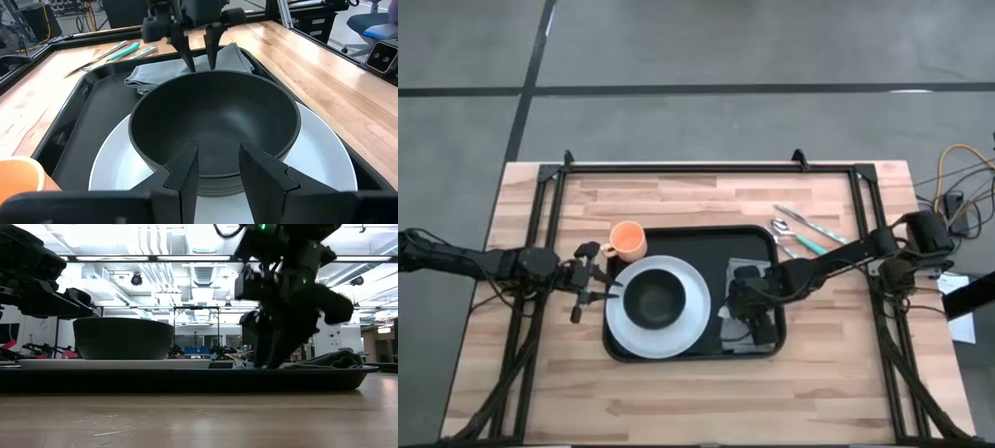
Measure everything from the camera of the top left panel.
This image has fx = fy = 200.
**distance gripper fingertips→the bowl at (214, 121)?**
About 6 inches.

